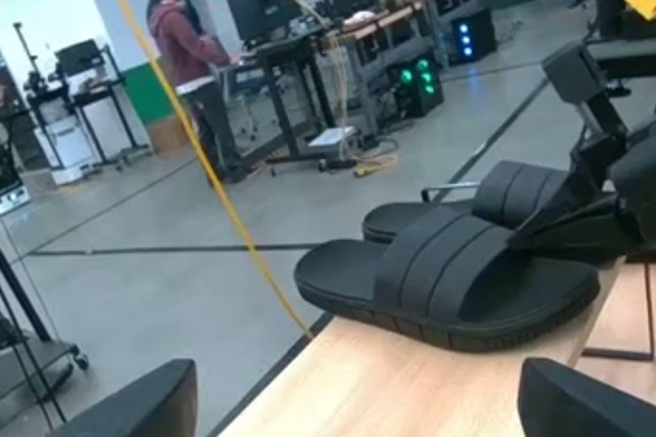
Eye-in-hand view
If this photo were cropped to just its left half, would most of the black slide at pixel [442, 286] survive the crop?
No.

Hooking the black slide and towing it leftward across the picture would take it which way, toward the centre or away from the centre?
Toward the centre.

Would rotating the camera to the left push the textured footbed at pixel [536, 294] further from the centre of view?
Yes.

